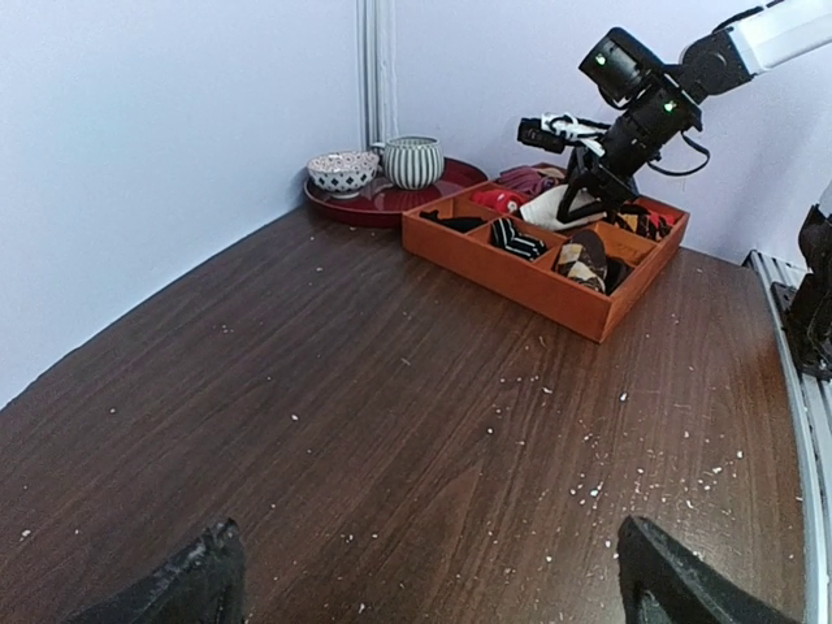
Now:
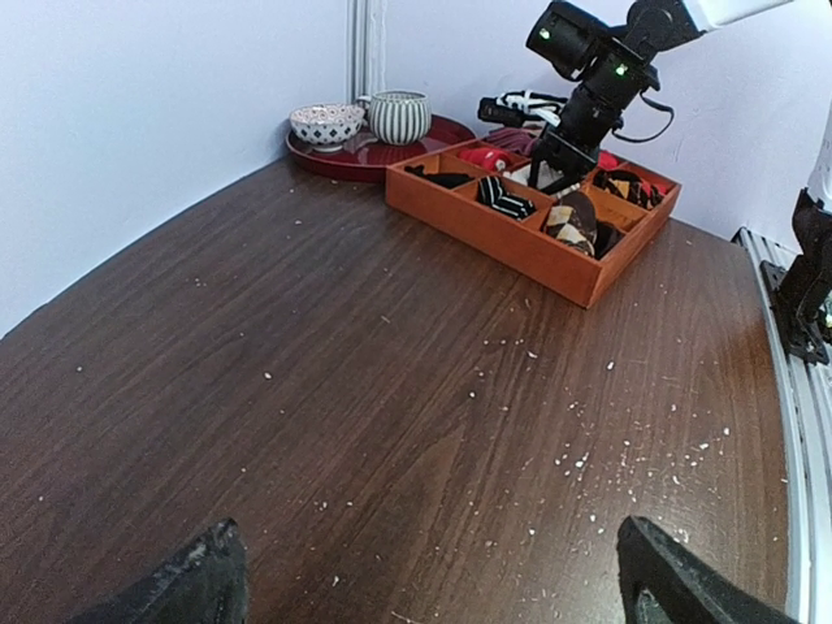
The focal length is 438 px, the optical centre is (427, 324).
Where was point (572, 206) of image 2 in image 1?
[582, 243]
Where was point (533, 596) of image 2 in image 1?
[551, 619]
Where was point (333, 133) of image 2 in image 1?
[350, 180]
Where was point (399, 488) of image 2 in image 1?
[422, 520]
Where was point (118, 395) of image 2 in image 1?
[152, 436]
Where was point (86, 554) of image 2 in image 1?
[121, 584]
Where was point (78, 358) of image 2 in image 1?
[111, 400]
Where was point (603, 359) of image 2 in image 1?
[616, 391]
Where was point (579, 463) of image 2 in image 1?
[593, 492]
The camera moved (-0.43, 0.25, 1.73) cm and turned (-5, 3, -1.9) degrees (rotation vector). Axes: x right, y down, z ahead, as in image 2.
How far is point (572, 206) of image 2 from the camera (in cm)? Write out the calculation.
In image 1: (582, 243)
Lens distortion: too large to triangulate
Estimated depth ≈ 42.0 cm
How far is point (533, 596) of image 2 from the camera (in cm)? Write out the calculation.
In image 1: (551, 619)
Lens distortion: too large to triangulate
Estimated depth ≈ 20.6 cm
